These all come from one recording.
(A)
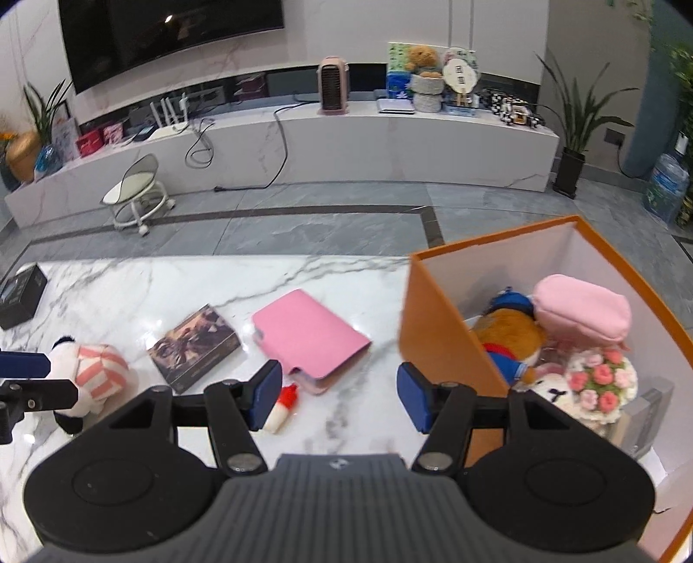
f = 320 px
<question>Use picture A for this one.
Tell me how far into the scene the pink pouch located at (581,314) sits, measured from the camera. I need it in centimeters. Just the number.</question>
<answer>19.9</answer>
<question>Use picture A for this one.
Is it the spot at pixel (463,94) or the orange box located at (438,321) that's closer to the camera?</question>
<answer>orange box located at (438,321)</answer>
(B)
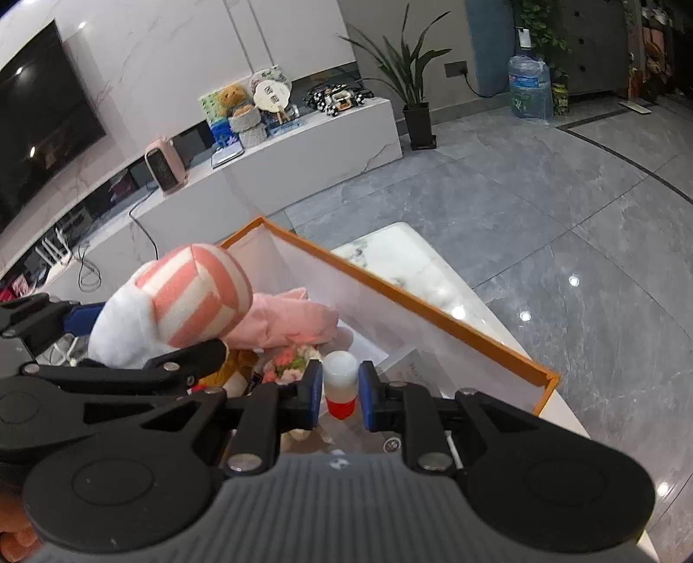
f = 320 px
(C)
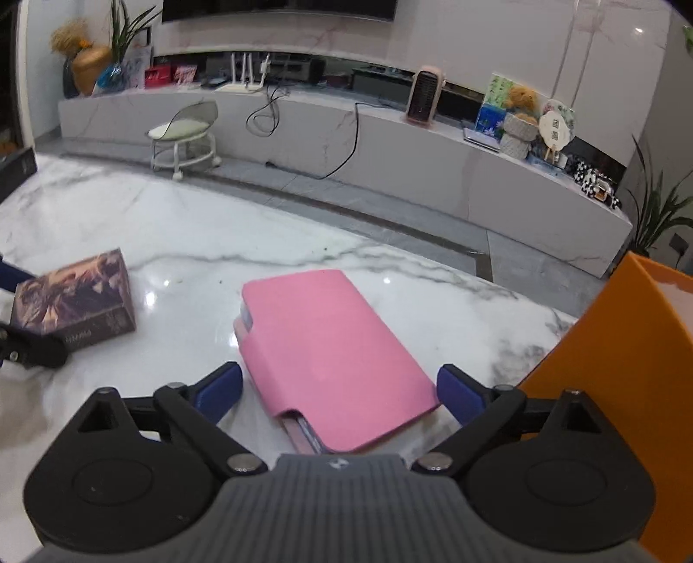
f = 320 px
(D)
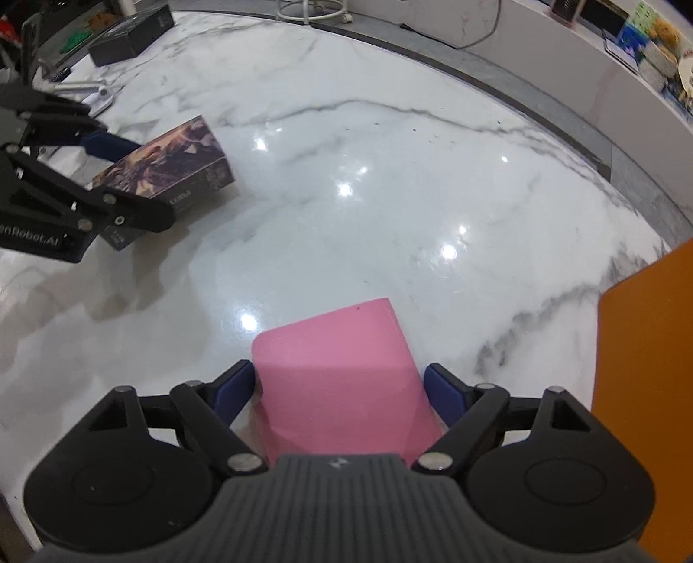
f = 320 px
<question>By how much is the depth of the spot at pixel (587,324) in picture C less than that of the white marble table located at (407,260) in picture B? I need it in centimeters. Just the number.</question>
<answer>29.2</answer>
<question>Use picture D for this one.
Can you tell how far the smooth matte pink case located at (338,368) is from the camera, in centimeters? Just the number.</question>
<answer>13.4</answer>
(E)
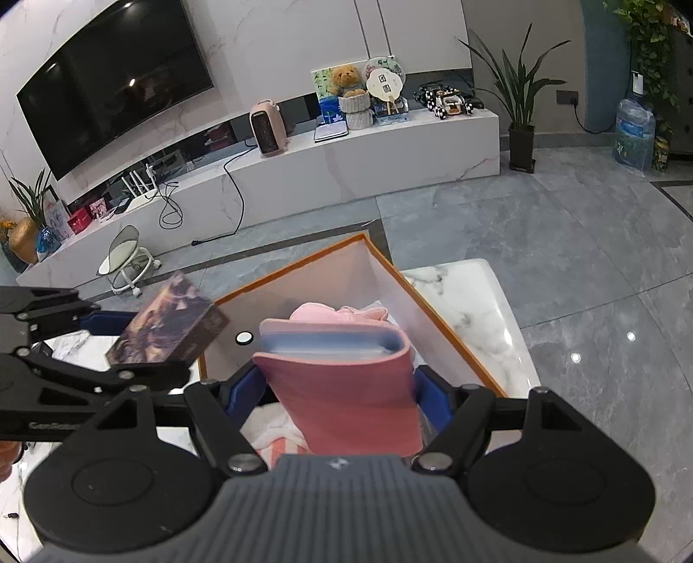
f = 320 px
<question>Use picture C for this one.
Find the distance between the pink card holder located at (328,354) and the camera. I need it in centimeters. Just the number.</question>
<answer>13.5</answer>
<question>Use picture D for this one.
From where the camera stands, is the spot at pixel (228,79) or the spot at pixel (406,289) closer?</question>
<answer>spot at pixel (406,289)</answer>
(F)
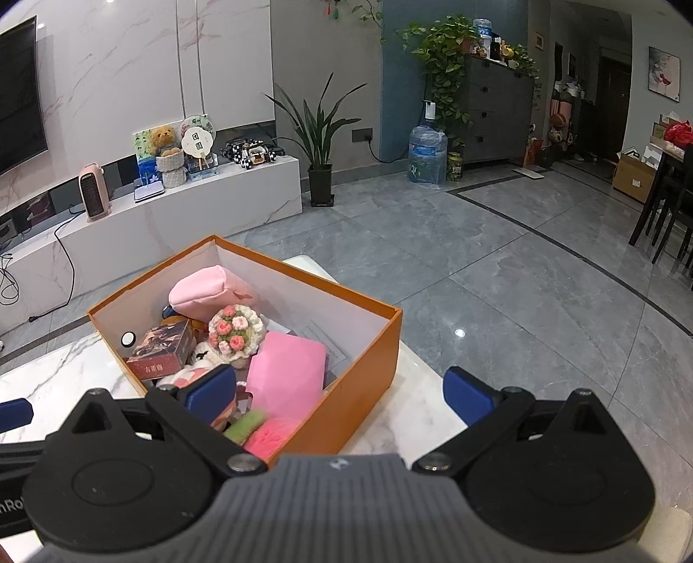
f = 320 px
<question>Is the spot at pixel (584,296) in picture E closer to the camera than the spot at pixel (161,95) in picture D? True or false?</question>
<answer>false</answer>
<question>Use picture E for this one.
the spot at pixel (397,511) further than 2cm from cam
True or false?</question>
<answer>true</answer>
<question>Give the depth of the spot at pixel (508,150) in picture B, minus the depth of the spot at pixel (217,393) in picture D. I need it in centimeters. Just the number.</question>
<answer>118.0</answer>
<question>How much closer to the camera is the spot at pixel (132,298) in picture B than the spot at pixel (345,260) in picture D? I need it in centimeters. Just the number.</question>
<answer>4.7</answer>
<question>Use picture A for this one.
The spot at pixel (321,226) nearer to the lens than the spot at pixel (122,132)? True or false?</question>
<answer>true</answer>
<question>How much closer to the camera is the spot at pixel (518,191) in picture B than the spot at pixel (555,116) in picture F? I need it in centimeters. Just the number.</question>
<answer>220.6</answer>
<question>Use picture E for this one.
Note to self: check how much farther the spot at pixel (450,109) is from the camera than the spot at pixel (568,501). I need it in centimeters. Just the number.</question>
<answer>116.4</answer>
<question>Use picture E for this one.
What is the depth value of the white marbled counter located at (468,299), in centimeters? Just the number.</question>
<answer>40.6</answer>
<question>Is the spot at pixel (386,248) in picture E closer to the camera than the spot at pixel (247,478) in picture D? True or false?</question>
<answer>false</answer>
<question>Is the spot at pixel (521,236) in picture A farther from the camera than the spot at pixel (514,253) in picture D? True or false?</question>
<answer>true</answer>
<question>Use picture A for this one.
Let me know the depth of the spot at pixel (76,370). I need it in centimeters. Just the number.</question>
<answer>22.8</answer>
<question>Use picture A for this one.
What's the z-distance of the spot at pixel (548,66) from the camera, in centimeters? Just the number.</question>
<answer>102.4</answer>
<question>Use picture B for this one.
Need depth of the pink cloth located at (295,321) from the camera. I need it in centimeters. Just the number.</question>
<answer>23.4</answer>
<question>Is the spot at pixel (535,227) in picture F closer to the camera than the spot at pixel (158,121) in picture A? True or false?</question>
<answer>false</answer>
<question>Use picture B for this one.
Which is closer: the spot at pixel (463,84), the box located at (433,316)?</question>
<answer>box located at (433,316)</answer>
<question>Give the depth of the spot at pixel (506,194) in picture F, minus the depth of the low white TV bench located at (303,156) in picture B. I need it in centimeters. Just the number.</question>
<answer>74.0</answer>
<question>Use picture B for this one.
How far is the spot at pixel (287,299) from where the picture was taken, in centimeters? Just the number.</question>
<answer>24.1</answer>
